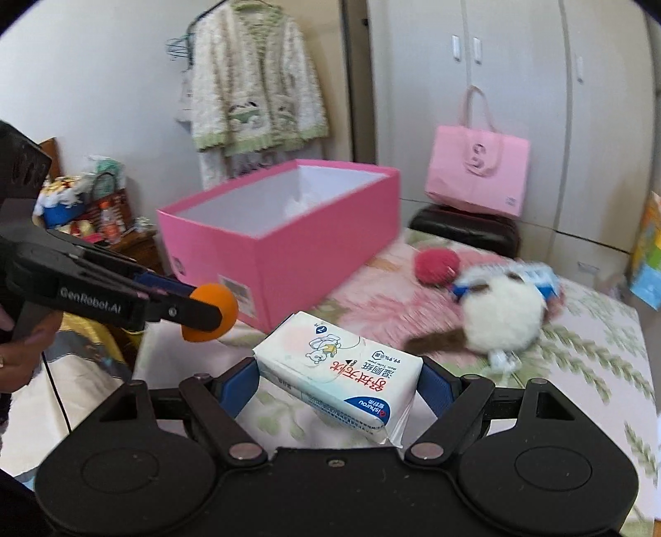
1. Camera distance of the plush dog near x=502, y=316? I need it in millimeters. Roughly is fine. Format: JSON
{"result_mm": 231}
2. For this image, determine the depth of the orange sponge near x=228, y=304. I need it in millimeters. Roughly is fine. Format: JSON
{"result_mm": 215}
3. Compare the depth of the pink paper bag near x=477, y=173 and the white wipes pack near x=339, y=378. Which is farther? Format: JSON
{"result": "pink paper bag"}
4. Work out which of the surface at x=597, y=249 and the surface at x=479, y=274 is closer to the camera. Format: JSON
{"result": "surface at x=479, y=274"}
